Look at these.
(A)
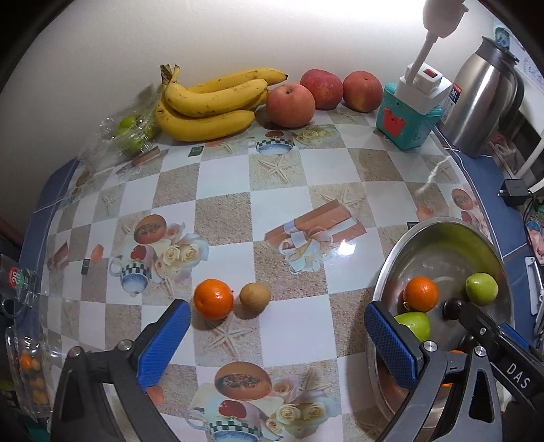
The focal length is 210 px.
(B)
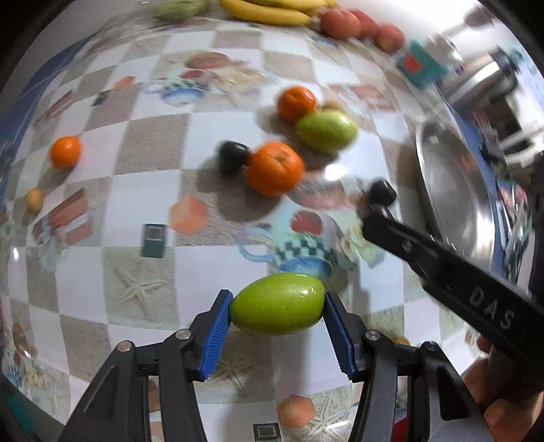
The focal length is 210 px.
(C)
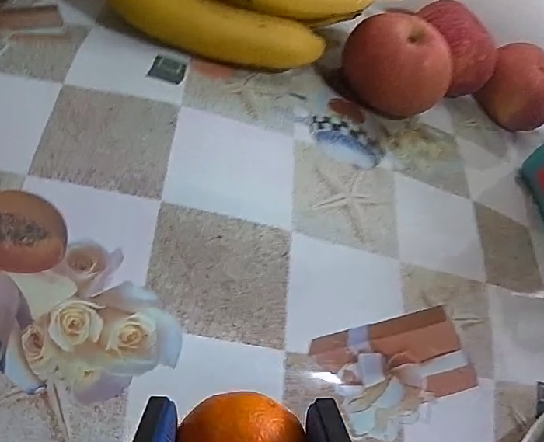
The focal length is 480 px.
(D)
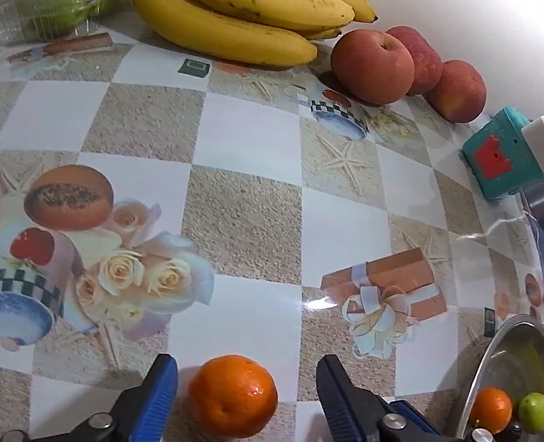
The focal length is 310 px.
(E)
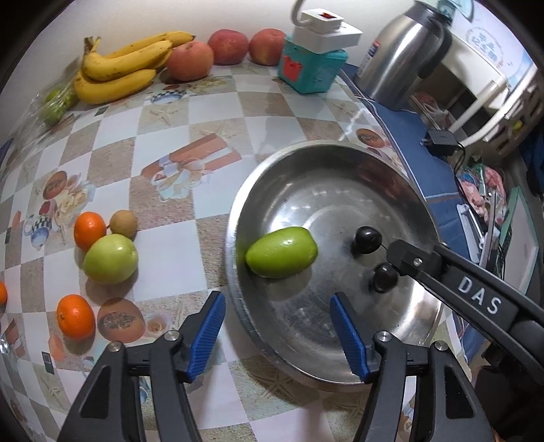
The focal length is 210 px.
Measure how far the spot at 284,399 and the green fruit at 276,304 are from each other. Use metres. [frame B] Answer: Approximately 0.102 m.
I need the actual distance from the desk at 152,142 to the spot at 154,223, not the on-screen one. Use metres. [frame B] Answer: Somewhere around 0.076 m.
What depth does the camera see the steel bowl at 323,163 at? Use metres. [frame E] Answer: The steel bowl at 323,163 sits about 0.203 m away.
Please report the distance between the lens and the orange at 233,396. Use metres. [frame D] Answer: Roughly 0.104 m.
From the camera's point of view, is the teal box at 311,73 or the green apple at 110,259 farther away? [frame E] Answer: The more distant is the teal box.
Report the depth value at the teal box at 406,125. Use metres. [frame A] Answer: I'd say 0.221 m.
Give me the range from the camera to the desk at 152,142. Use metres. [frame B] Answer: Looks like 0.146 m.
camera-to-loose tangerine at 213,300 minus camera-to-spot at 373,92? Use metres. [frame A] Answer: About -0.096 m.
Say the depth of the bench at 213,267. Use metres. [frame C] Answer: 0.220 m.
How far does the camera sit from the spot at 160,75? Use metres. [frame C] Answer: Roughly 0.265 m from the viewpoint.
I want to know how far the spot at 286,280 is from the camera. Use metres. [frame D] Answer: About 0.165 m.
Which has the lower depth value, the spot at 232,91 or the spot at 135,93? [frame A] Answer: the spot at 232,91
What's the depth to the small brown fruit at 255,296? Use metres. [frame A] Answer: The camera is 0.170 m from the small brown fruit at 255,296.
